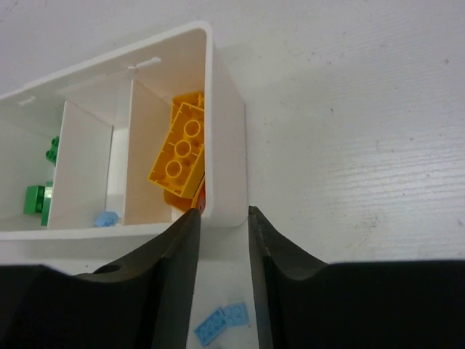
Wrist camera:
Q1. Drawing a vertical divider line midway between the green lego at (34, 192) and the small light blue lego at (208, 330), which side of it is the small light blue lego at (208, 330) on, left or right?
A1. right

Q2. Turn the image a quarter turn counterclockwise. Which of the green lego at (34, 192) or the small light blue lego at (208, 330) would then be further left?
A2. the green lego

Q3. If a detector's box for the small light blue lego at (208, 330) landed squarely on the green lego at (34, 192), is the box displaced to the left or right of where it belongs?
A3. left

